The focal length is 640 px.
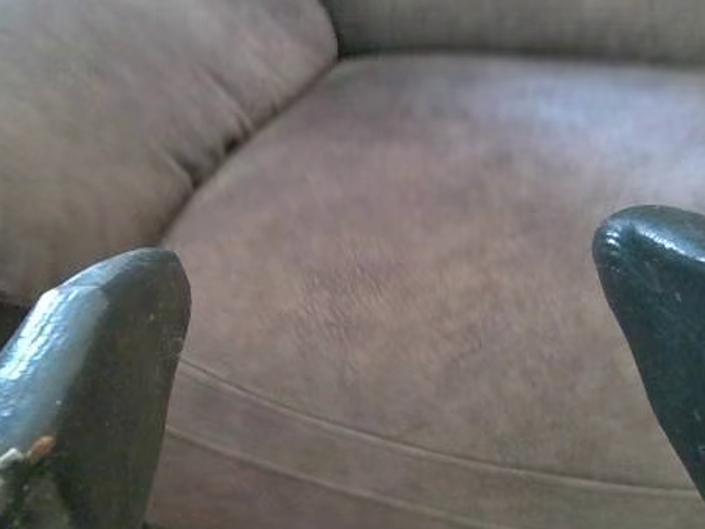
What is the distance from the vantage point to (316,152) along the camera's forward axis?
0.46 meters

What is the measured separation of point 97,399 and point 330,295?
29.0 centimetres

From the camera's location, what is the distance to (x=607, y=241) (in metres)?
0.10

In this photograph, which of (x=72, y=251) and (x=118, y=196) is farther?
(x=118, y=196)

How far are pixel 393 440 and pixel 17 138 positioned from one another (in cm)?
25.2

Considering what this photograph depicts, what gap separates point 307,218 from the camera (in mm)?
396

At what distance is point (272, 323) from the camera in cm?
35.1

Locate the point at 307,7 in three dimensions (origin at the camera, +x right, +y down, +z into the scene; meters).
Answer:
(-0.049, -0.276, 0.676)

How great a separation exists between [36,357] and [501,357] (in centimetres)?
28.8

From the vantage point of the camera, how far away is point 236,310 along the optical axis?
35.7 centimetres

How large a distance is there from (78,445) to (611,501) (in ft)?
1.01

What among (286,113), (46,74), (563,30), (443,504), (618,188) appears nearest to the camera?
(443,504)

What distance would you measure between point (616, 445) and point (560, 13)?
497 millimetres

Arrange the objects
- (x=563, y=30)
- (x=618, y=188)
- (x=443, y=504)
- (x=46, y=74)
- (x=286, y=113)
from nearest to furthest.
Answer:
(x=443, y=504)
(x=46, y=74)
(x=618, y=188)
(x=286, y=113)
(x=563, y=30)

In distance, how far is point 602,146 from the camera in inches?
17.33

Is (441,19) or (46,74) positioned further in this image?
(441,19)

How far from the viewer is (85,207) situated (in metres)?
0.34

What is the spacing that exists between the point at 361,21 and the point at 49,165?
18.22 inches

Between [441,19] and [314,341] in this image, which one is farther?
[441,19]

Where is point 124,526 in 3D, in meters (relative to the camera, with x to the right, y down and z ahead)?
(-0.028, 0.032, 0.074)

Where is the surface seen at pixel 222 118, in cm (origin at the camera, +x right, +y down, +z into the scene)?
(-9.9, -11.1, 47.3)

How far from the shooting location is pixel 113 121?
0.37 metres

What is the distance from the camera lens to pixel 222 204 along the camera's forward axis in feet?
1.37
